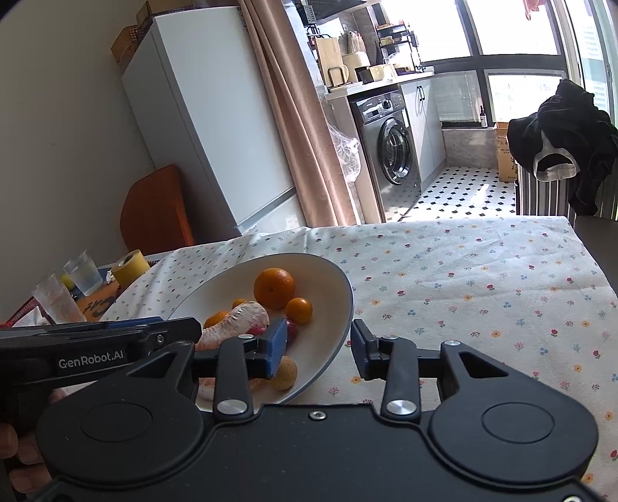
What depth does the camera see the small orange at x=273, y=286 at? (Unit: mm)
~284 millimeters
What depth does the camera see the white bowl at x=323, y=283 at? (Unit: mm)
~280 millimeters
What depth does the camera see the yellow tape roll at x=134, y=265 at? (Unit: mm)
~490 millimeters
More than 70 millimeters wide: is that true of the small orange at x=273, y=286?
No
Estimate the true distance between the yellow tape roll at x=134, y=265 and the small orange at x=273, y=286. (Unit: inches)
~15.0 inches
